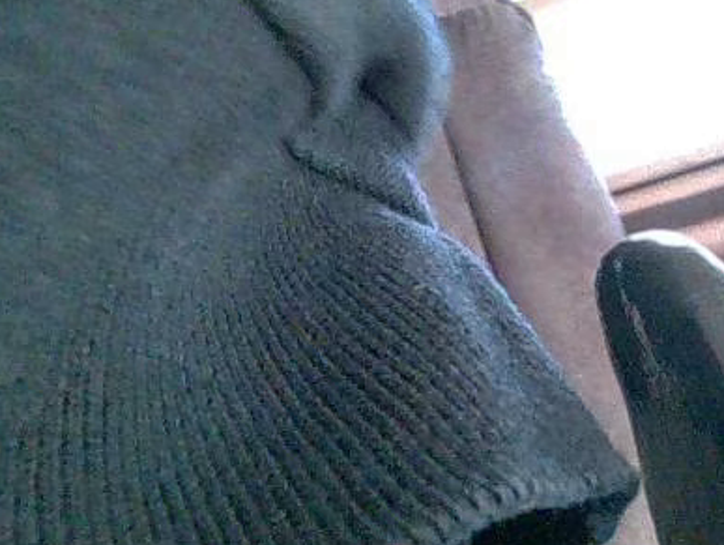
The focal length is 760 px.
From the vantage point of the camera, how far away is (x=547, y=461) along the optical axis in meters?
0.067

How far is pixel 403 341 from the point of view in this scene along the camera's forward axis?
2.72 inches

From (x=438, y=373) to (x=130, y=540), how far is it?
0.028 m

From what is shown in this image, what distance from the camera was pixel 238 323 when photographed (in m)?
0.072

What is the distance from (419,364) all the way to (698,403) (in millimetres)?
26

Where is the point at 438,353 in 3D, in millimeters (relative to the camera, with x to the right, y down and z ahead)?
(7, 7, 69)

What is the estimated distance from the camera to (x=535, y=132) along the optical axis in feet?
3.062

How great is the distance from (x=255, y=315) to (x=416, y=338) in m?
0.016

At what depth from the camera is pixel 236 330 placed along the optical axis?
0.236ft

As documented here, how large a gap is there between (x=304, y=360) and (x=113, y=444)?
17 millimetres

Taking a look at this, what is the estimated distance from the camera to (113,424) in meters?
0.065

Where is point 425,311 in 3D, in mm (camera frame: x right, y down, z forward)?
(6, 4, 72)

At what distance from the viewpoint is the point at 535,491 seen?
63 millimetres

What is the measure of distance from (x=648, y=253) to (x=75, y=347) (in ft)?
0.203

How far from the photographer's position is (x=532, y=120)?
0.932m

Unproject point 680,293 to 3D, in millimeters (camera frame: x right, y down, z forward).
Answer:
(33, 2, 78)

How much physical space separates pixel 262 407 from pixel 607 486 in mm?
34

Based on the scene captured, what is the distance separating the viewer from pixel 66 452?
0.064 meters
